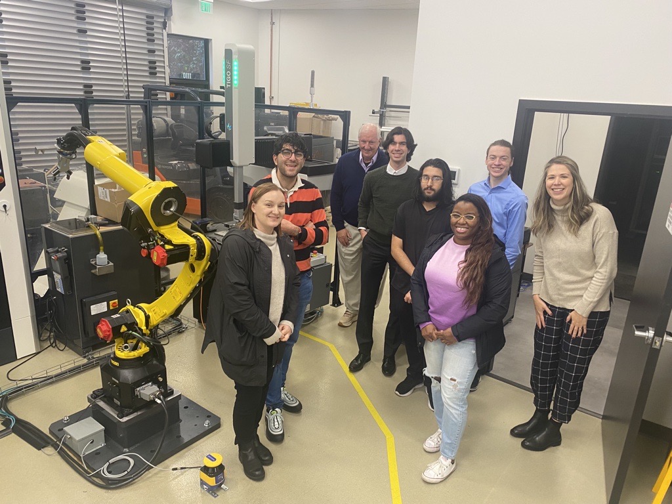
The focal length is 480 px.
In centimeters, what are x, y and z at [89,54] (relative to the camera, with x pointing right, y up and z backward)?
(-352, 282, -688)

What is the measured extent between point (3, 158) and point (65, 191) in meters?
0.84

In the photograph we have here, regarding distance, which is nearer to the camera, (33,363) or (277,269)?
(277,269)

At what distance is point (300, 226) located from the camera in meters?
2.92

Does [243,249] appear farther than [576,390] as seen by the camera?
No

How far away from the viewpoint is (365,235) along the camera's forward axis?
3.56 metres

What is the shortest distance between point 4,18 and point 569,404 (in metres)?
7.42

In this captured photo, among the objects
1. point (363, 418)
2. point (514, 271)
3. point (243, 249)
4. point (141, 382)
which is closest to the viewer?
point (243, 249)

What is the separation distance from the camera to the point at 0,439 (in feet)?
8.77

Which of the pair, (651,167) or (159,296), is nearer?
(159,296)

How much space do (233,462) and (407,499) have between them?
3.07 ft

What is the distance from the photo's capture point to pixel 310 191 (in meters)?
2.91

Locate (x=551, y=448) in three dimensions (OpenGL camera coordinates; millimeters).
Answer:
(1300, -1185, -2904)

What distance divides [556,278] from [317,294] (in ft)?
6.96

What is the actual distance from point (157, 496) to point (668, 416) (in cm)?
301

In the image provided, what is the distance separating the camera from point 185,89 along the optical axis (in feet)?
18.0

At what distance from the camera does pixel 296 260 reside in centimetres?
286

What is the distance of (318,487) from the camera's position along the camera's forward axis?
248 centimetres

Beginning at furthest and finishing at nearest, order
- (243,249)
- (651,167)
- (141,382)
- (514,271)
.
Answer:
(651,167) > (514,271) > (141,382) > (243,249)

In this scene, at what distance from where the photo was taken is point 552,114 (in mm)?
5316

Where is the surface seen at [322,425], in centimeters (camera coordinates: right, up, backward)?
(-8, -107, -297)

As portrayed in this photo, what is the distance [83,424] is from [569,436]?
2.88 m

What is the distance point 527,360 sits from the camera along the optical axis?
395cm
